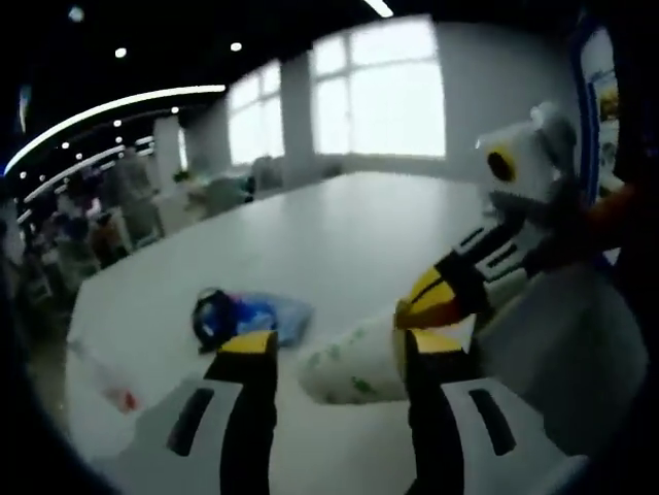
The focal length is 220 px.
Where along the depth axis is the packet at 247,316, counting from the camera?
33.6 cm
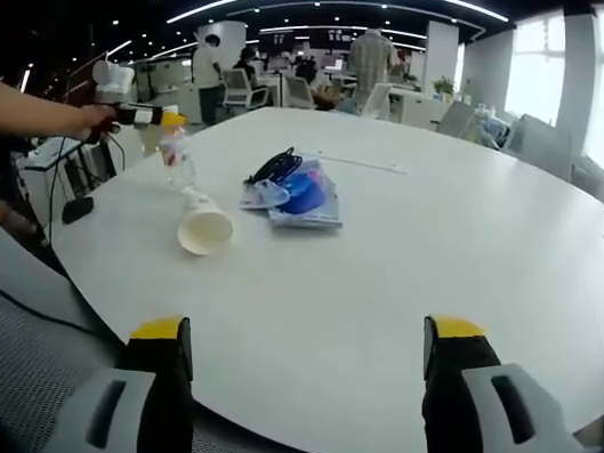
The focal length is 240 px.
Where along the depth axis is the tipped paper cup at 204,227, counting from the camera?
30.8 cm
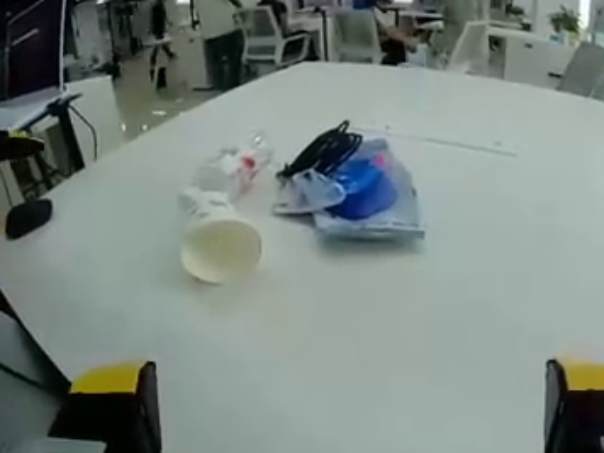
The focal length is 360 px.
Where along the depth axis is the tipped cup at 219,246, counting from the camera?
32.8 cm
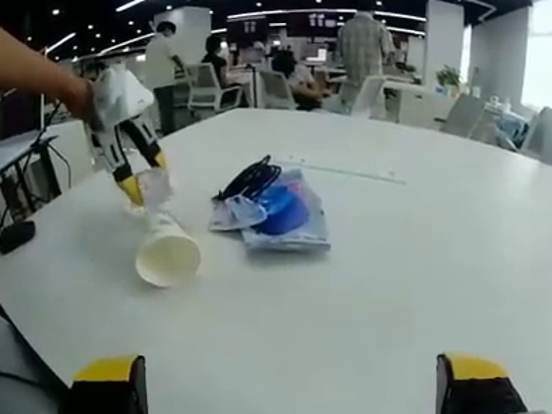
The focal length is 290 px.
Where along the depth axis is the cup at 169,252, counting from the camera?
30.7 cm
